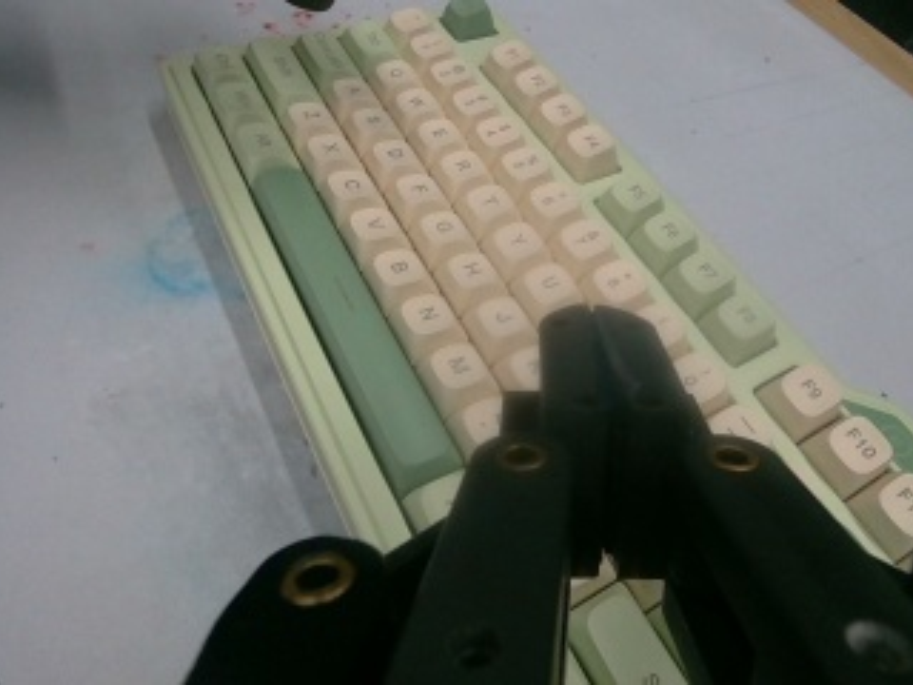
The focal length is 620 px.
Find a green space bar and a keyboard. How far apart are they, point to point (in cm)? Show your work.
Green space bar: pixel (398, 415), depth ~ 15.7 cm
Keyboard: pixel (437, 206), depth ~ 20.1 cm
Difference in the image plane ~ 6.2 cm
Depth difference = 20.1 - 15.7 = 4.4 cm
Distance = sqrt(difference in the image plane**2 + depth difference**2) = sqrt(6.2**2 + 4.4**2) = 7.6 cm
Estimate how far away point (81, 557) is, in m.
0.15
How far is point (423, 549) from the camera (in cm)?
7.1
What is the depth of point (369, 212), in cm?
19.3
